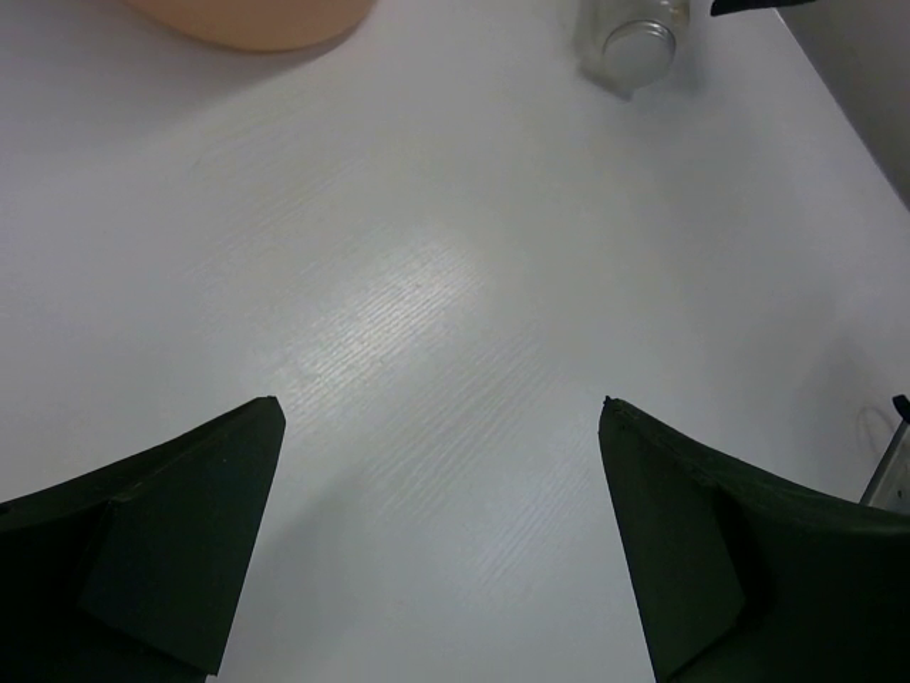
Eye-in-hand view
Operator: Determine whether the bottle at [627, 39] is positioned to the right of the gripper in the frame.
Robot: Yes.
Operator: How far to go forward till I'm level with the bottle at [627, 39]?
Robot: Estimated 35.7 cm.
